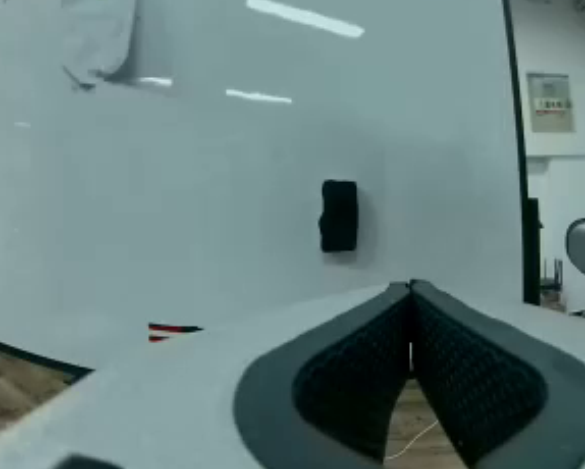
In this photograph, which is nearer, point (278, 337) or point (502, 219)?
point (278, 337)

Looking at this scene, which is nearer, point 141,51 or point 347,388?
point 347,388

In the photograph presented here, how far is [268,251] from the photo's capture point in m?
0.539

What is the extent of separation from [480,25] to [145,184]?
73.5cm

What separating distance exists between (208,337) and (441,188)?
527 mm

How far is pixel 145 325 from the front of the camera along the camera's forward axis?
561mm

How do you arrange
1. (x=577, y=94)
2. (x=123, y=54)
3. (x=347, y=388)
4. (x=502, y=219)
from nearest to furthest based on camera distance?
(x=347, y=388), (x=123, y=54), (x=502, y=219), (x=577, y=94)

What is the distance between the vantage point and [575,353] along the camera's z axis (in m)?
0.053

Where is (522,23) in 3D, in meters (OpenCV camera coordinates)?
(2.065, -1.886, 1.831)

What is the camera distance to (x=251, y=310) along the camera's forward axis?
553 mm

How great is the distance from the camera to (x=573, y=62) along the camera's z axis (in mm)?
1784

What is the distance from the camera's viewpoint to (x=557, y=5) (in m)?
1.698

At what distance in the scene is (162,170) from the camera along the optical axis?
0.526m

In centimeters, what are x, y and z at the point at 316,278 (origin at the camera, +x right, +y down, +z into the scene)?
(3.9, 7.4, 54.4)

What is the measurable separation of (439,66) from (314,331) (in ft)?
1.947

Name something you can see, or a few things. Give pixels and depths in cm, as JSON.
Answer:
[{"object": "whiteboard", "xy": [247, 139], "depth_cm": 51.6}, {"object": "black eraser", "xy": [337, 215], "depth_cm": 49.9}]

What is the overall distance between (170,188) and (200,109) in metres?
0.140

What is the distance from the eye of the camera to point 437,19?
0.472 meters
